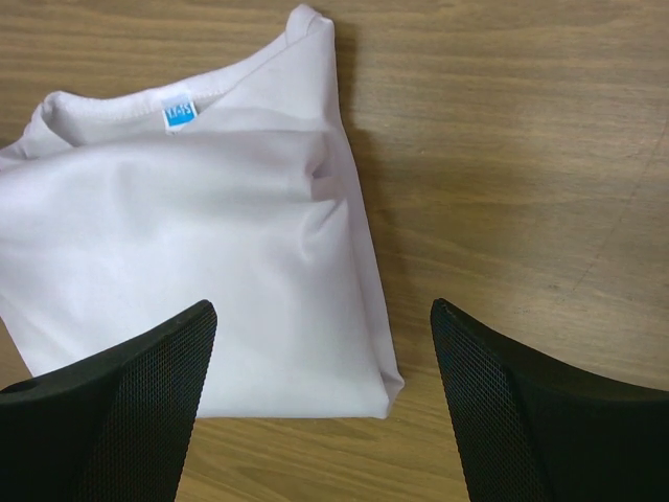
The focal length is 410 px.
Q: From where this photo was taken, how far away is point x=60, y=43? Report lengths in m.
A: Close to 0.244 m.
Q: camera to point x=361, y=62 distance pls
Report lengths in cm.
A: The camera is 19.2 cm from point x=361, y=62.
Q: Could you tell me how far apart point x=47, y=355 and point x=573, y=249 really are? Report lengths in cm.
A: 31.1 cm
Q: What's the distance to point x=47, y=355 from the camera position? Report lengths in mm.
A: About 260 mm.
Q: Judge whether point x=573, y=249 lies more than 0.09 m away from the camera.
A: yes
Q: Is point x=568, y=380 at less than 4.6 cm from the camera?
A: no
